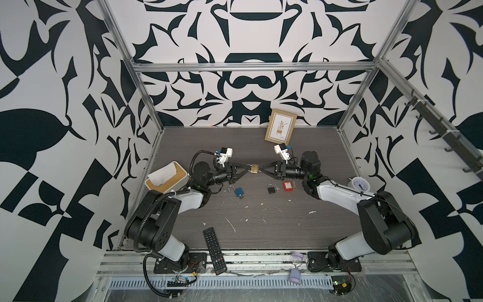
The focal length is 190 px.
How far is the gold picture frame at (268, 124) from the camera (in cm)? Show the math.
Endpoints: (264, 140), (272, 108)
Actual span ≈ 19.4 cm
Apparent span = sqrt((272 - 264)^2 + (140 - 108)^2) = 33 px
Depth = focal length * actual span / apparent span = 190 * 19.4 / 33 = 111.7 cm
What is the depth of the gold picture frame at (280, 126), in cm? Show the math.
Endpoints: (267, 123), (293, 130)
Actual span ≈ 15.1 cm
Apparent span = sqrt((293 - 267)^2 + (130 - 123)^2) = 27 px
Depth = focal length * actual span / apparent span = 190 * 15.1 / 27 = 106.3 cm
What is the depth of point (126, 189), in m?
0.94
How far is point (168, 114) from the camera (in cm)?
122.2
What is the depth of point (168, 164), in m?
0.96
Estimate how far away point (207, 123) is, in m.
1.26
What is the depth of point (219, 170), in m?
0.74
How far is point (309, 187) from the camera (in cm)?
68.6
